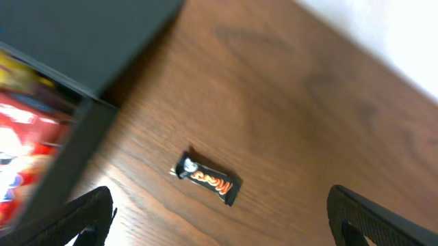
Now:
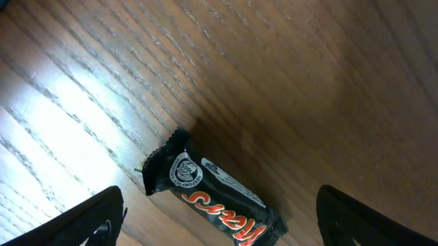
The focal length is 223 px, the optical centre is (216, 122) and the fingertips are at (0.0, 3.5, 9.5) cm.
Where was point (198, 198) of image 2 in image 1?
[197, 174]
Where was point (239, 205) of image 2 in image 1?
[214, 174]
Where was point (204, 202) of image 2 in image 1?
[200, 176]
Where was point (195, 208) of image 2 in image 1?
[197, 181]
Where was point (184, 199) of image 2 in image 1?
[192, 178]
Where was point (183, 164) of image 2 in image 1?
[188, 163]
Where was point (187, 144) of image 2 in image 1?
[187, 156]
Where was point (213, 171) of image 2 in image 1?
[201, 165]
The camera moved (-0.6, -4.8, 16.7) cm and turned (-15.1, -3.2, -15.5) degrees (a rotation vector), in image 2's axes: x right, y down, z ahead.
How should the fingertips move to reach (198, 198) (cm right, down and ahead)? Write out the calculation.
In image 1: (197, 174)
Lens distortion: small
Corrected for the turn = (197, 174) rotated by (15.1, 3.2, 15.5) degrees = (205, 110)
Disparity in y = 110 - 198 = -88 px
Pixels from centre = 110 - 122 = -12 px
Depth = (focal length · move down - pixels from centre · move ahead) / disparity = (223 · (-4.8) - (-12) · 16.7) / (-88) = (-1070.4 - (-200.4)) / (-88) = -870 / (-88) = 9.9 cm
Right of the camera = (x - centre x) · depth / focal length = (198 - 216) · 9.9 / 223 = -0.8 cm
Down from the camera = (y - centre y) · depth / focal length = (198 - 122) · 9.9 / 223 = 3.4 cm
From the fingertips = (right, down, depth) - fingertips = (-0.8, 3.4, 9.9) - (0.0, 3.5, 9.5) = (-0.8, -0.1, 0.4) cm
Between the fingers? yes
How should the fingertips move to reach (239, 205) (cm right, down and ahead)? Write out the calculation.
In image 1: (214, 174)
Lens distortion: small
Corrected for the turn = (214, 174) rotated by (15.1, 3.2, 15.5) degrees = (221, 114)
Disparity in y = 114 - 205 = -91 px
Pixels from centre = 114 - 122 = -8 px
Depth = (focal length · move down - pixels from centre · move ahead) / disparity = (223 · (-4.8) - (-8) · 16.7) / (-91) = (-1070.4 - (-133.6)) / (-91) = -936.8 / (-91) = 10.3 cm
Right of the camera = (x - centre x) · depth / focal length = (239 - 216) · 10.3 / 223 = 1.1 cm
Down from the camera = (y - centre y) · depth / focal length = (205 - 122) · 10.3 / 223 = 3.8 cm
From the fingertips = (right, down, depth) - fingertips = (1.1, 3.8, 10.3) - (0.0, 3.5, 9.5) = (1.1, 0.3, 0.8) cm
Between the fingers? maybe
